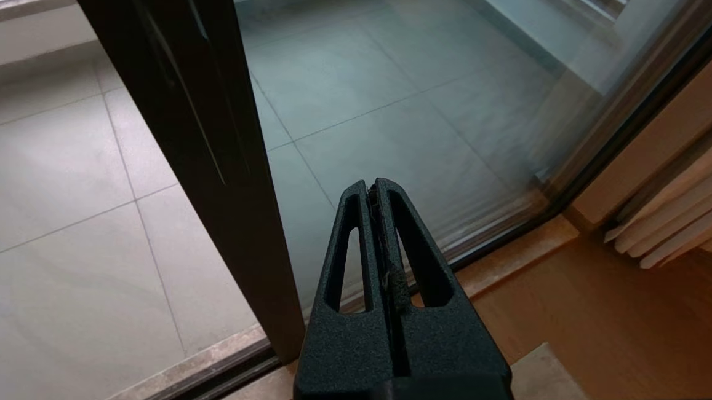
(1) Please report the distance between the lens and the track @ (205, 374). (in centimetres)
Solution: 103.3
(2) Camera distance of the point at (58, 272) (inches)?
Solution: 48.5
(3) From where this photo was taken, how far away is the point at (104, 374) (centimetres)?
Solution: 110.2
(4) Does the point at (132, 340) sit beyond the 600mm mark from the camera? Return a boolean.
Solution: true
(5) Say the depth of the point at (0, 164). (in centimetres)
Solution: 144.5
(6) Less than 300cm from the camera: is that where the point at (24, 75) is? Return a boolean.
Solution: true
